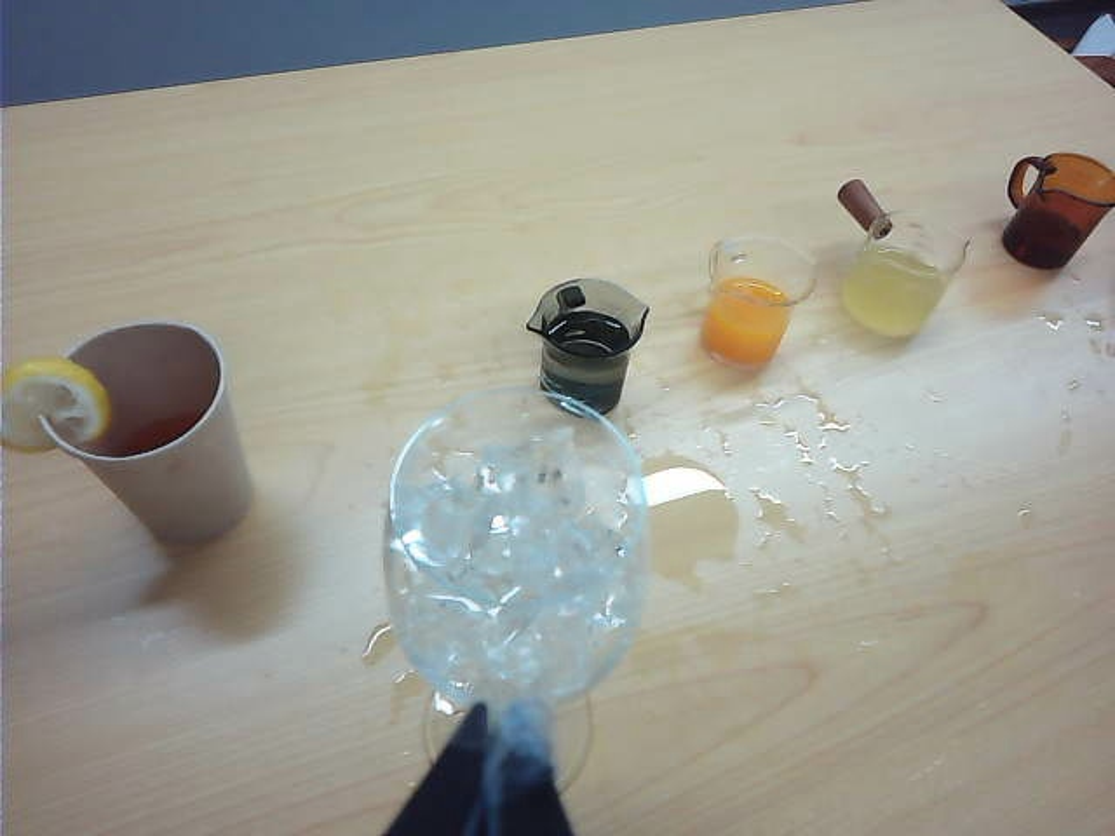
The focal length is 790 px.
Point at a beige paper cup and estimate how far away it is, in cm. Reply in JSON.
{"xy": [168, 457], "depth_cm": 32.6}
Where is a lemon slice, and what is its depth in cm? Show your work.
Pixel: (60, 391)
Opposite edges: (55, 357), (55, 431)
Size in the image = 431 - 357 = 74 px
Actual size ~ 3.0 cm
Depth = focal length * actual size / size in the image = 790 * 3.0 / 74 = 32.0 cm
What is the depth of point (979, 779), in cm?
35.9
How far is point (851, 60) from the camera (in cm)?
73.5
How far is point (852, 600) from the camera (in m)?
0.41
